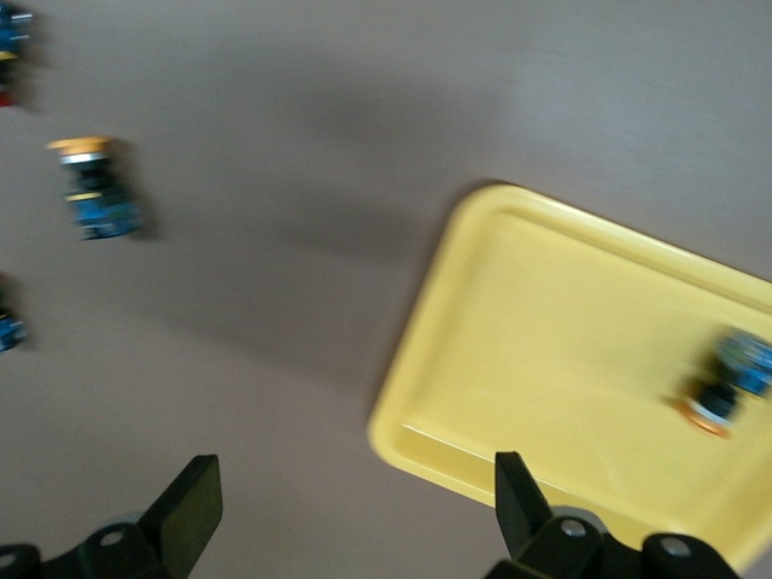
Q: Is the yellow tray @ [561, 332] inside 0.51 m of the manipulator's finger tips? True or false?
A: True
